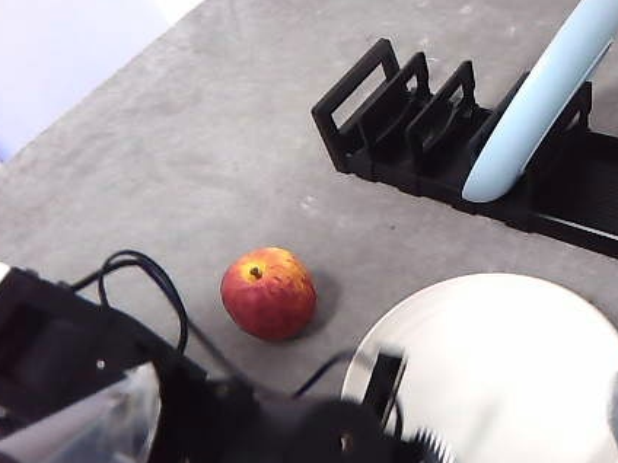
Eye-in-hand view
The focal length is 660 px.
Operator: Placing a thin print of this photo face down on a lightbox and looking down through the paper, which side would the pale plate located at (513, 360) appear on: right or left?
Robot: Left.
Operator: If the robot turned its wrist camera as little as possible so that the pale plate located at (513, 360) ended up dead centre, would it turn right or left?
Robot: Right.
